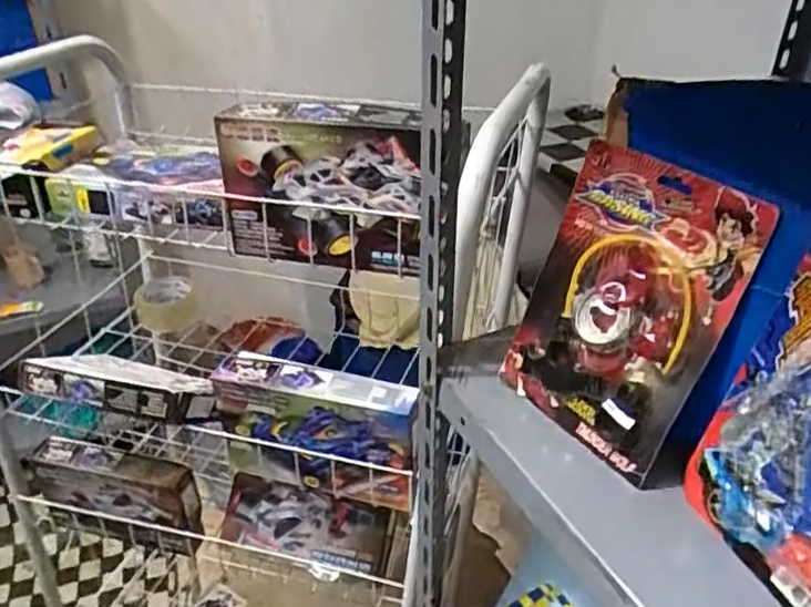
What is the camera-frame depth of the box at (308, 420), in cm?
80.4
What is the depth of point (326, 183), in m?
0.66
